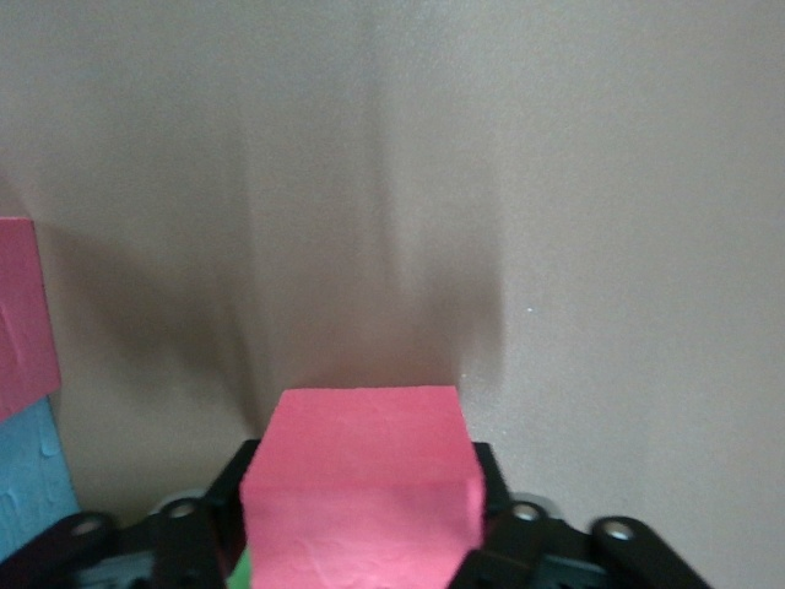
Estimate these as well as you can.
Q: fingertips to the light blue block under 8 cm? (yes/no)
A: no
